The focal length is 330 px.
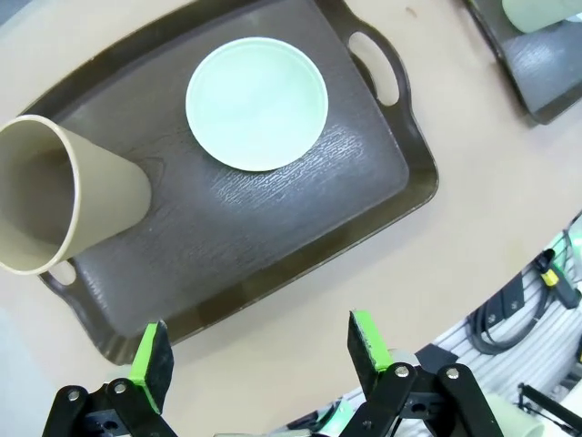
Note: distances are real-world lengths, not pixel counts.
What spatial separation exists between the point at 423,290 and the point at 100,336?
35.3 centimetres

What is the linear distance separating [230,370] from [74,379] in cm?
19.8

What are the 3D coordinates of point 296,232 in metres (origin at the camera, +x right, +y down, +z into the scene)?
(0.012, 0.007, 0.320)

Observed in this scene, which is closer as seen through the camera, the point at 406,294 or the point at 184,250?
the point at 184,250

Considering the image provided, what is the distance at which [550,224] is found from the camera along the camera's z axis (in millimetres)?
360

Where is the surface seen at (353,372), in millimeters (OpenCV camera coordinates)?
(78, 166, 344)

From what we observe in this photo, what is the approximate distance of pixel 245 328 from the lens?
32.5 centimetres

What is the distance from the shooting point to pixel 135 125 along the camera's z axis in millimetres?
293

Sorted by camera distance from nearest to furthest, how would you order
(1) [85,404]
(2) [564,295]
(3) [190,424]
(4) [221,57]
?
(1) [85,404] → (4) [221,57] → (3) [190,424] → (2) [564,295]

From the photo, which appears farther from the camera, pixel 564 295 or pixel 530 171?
pixel 564 295

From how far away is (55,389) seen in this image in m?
0.31

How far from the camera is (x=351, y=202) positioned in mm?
323

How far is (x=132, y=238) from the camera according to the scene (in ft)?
0.99

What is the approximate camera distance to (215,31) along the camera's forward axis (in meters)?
0.29

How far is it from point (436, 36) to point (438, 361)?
0.50 metres

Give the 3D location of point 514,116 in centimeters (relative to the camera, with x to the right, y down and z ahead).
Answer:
(29.9, -14.1, 34.0)

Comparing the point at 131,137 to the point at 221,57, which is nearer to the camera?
the point at 221,57

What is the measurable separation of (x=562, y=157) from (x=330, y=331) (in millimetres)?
420

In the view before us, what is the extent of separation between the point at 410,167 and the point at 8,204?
0.36 m

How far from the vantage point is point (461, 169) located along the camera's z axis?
0.34m

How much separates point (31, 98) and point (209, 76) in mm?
230

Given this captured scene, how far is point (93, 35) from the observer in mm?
280

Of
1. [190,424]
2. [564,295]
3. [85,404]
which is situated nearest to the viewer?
[85,404]
